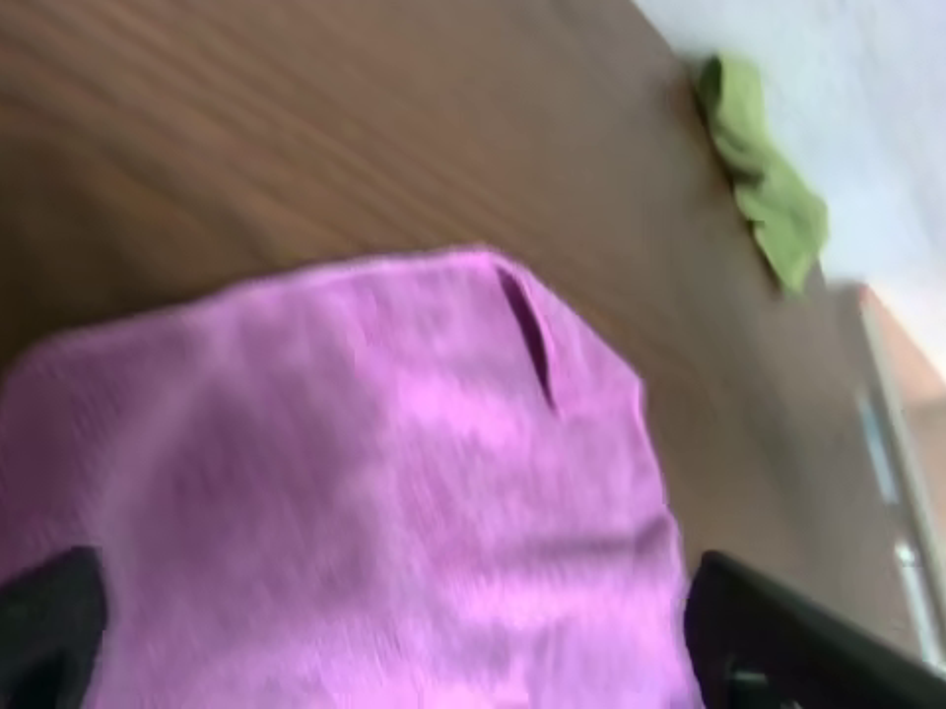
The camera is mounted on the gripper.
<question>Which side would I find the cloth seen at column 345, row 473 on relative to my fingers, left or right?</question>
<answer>left</answer>
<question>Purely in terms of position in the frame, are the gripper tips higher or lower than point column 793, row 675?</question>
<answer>Higher</answer>
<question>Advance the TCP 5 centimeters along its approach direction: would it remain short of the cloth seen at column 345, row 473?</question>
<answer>Yes</answer>
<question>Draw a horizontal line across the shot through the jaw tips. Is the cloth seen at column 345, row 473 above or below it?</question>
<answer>Above</answer>
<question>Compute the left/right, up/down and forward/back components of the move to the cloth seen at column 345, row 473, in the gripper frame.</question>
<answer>Left: 1.3 centimeters, then down: 4.4 centimeters, then forward: 8.6 centimeters</answer>
